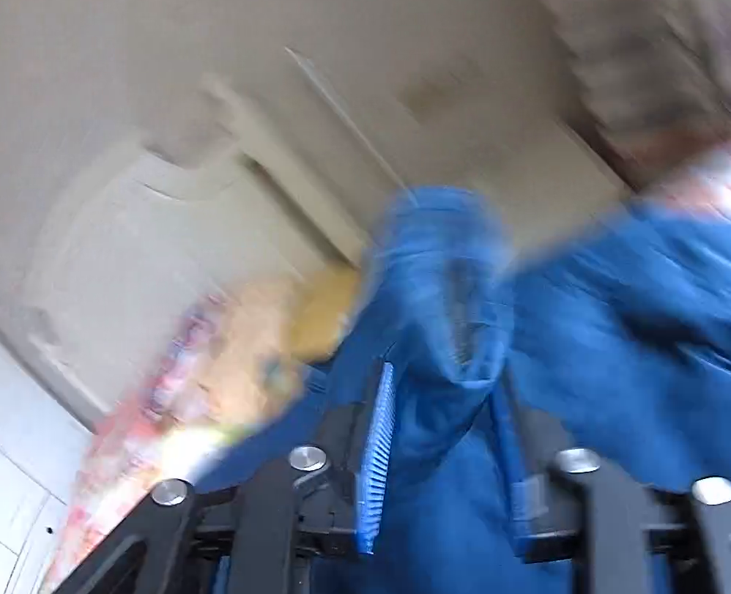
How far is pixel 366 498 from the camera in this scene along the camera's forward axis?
7.7cm

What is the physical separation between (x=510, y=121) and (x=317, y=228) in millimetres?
485

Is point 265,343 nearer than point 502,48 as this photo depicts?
No

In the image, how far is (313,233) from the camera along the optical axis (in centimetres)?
102.6

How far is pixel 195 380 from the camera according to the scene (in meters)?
0.890

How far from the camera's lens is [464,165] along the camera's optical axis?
92.1 cm

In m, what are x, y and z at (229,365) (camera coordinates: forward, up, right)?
(0.877, -0.140, -0.276)

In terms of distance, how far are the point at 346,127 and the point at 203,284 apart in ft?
1.862

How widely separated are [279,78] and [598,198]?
0.682 meters

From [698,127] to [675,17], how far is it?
0.202m

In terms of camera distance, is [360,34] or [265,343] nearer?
[360,34]

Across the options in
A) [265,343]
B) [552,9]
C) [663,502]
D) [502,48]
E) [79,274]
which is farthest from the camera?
[79,274]

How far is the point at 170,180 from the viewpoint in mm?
1000

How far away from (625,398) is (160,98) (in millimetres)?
1090

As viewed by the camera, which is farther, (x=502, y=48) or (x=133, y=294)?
(x=133, y=294)

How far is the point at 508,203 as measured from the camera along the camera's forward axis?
0.691 m

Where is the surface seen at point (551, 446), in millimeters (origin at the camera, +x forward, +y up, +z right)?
(80, -30, 35)

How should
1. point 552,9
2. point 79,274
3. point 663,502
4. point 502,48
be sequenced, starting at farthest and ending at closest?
point 79,274 > point 502,48 > point 552,9 > point 663,502

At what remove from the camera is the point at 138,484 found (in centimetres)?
47.8

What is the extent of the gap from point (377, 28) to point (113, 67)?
66.2 centimetres

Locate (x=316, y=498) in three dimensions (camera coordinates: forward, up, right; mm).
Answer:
(76, -37, -10)

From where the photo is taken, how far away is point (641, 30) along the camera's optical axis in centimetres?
42.4

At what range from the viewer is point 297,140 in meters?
0.934
